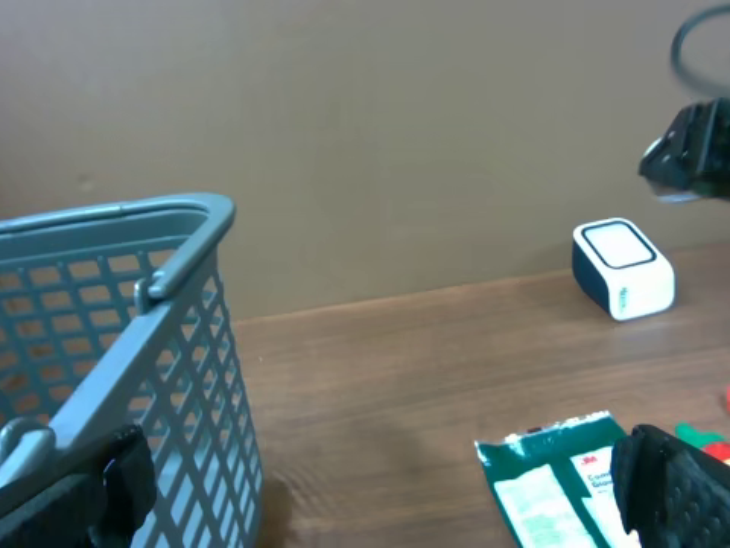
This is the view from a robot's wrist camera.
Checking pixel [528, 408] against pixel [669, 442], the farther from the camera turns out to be pixel [528, 408].
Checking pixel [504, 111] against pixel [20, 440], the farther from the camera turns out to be pixel [504, 111].
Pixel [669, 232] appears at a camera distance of 71.6 centimetres.
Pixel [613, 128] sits 64.5 centimetres from the camera.
